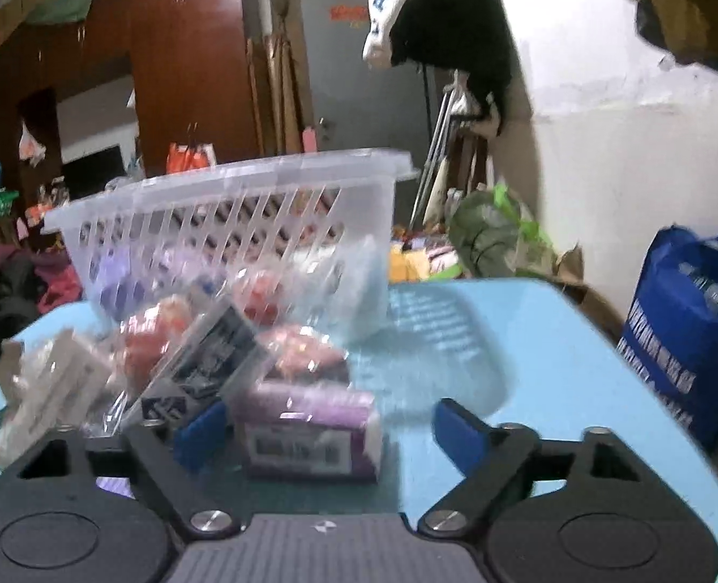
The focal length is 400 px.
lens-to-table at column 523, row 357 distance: 25 centimeters
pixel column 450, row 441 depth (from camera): 11 centimeters
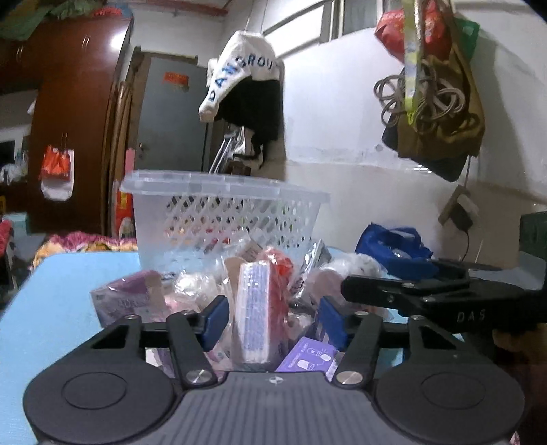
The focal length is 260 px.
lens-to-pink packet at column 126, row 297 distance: 18 centimeters
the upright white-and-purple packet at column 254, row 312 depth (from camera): 16 centimeters
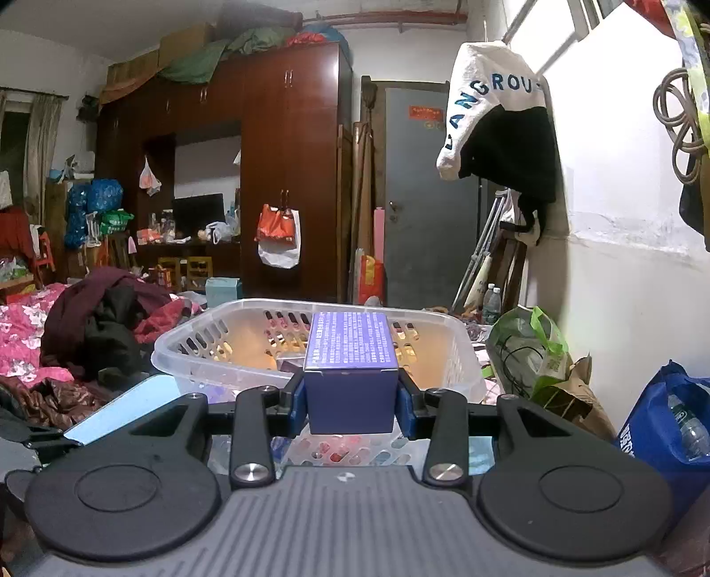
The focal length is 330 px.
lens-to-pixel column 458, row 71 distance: 100 centimeters
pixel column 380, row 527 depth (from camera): 4 centimeters
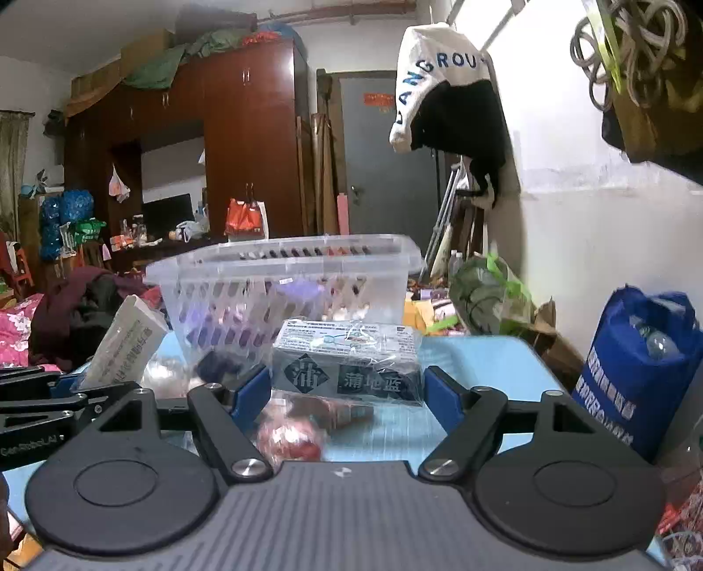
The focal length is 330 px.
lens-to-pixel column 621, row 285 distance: 55 centimeters
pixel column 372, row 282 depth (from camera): 28 centimeters
